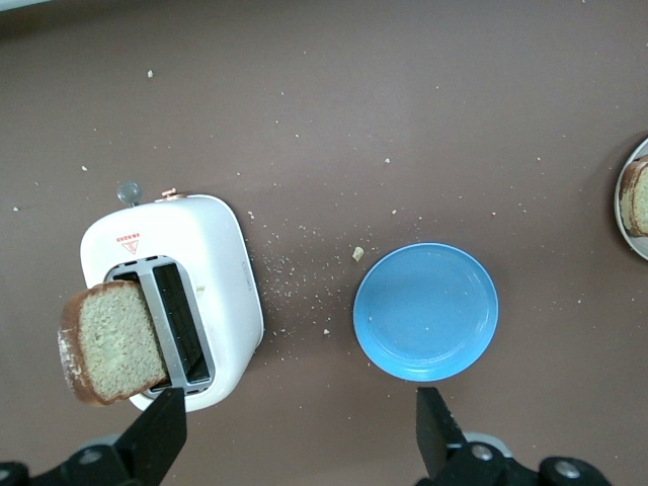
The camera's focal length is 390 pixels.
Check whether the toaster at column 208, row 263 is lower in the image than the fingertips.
no
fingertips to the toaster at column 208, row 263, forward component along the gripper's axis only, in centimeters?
23 centimeters
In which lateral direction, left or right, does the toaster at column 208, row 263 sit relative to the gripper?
left
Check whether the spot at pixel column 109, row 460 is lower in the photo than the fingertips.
yes
